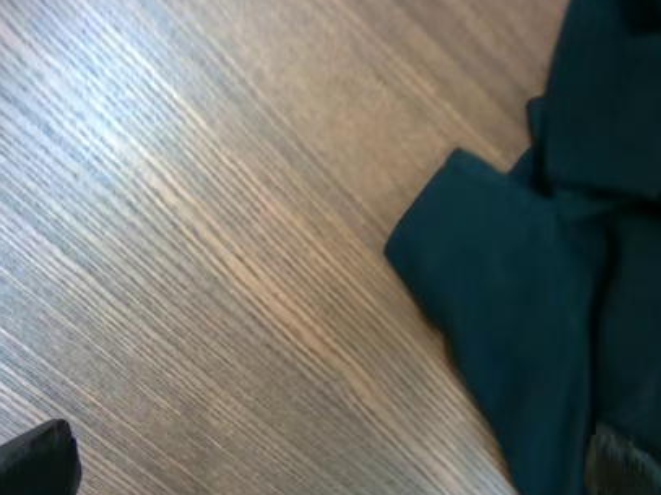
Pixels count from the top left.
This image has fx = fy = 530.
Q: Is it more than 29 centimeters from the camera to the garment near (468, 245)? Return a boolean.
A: False
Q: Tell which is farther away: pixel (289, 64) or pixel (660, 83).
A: pixel (660, 83)
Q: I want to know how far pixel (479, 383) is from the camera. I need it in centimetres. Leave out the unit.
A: 21.7
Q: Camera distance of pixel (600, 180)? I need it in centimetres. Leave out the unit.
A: 22.9
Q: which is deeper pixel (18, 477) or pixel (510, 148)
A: pixel (510, 148)
